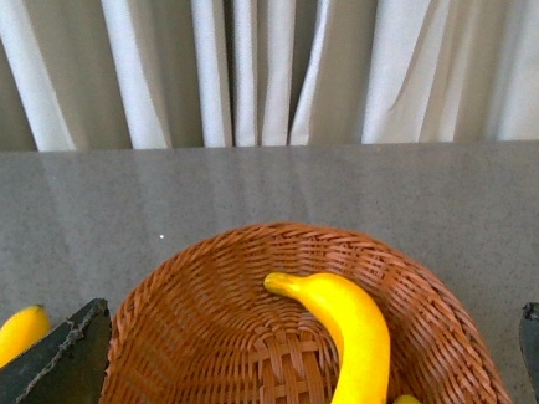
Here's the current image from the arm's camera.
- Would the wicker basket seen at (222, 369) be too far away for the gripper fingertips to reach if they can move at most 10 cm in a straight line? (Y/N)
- Y
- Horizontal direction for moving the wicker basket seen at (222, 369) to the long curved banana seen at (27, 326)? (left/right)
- left
